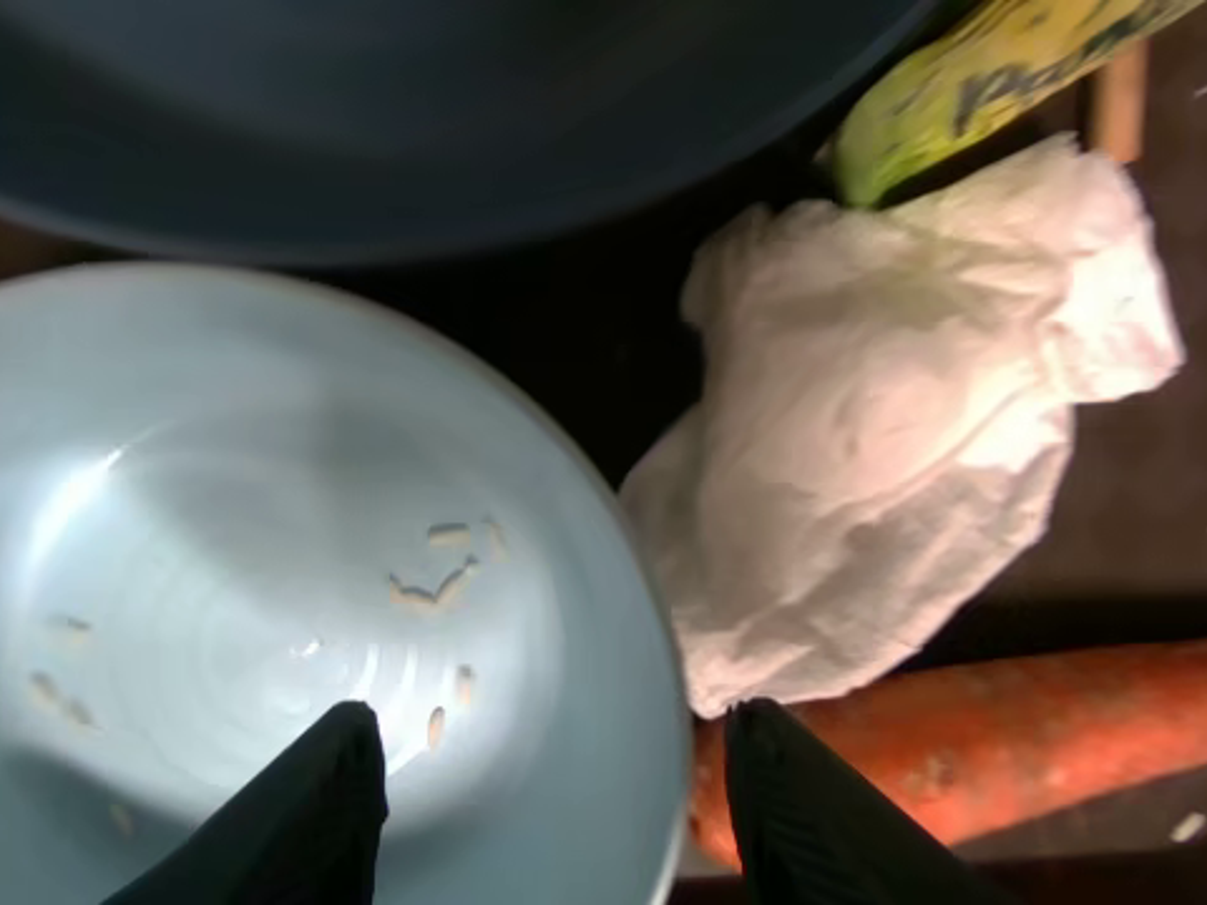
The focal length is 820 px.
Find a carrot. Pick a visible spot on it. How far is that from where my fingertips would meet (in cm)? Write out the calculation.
Where the fingertips would meet: pixel (548, 743), depth ≈ 9.5 cm
Carrot: pixel (989, 742), depth ≈ 14.1 cm
Forward = object depth − fingertip depth = 14.1 − 9.5 = 4.6 cm
Right of the fingertips ≈ 7.6 cm
Down from the fingertips ≈ 1.6 cm
Straight-line distance = √(forward² + right² + down²) = √(4.6² + 7.6² + 1.6²) = 9.0 cm
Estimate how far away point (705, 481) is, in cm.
13.2
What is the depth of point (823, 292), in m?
0.13
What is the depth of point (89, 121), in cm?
11.6
